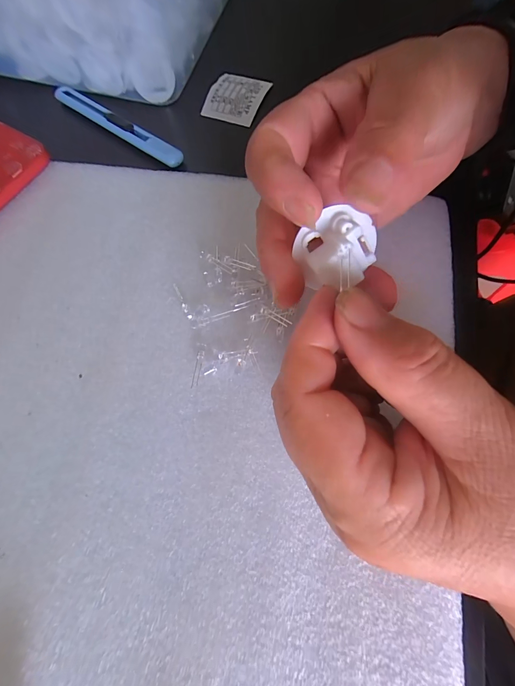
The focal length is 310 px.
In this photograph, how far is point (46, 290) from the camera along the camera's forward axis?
0.188 m

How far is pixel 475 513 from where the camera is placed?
0.254ft

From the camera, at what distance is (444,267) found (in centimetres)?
18.3

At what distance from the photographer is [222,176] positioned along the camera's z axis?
8.32 inches

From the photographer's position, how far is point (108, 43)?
218 millimetres

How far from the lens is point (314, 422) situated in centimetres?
8.6

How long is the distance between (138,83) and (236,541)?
1.058 feet

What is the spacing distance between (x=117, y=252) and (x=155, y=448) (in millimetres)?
125

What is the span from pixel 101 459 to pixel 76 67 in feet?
0.971

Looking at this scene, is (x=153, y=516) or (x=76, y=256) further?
(x=76, y=256)

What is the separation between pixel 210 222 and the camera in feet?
0.655

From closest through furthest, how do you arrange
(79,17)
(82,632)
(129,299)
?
(82,632) < (129,299) < (79,17)

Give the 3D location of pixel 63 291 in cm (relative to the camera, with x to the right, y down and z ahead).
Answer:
(-11.9, -3.2, 18.8)

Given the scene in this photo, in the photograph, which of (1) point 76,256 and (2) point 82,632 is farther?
(1) point 76,256

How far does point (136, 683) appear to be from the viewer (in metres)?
0.127

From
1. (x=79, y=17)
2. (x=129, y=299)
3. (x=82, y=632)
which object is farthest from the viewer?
(x=79, y=17)

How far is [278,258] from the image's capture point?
11.7 centimetres

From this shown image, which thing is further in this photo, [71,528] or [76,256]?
[76,256]

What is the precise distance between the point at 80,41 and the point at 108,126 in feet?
0.173

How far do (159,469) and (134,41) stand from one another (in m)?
0.281

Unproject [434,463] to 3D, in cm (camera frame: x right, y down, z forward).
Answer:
(4.8, 3.3, 8.4)

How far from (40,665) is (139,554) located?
0.055m

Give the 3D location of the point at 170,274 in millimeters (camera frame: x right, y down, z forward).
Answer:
(-54, -42, 190)
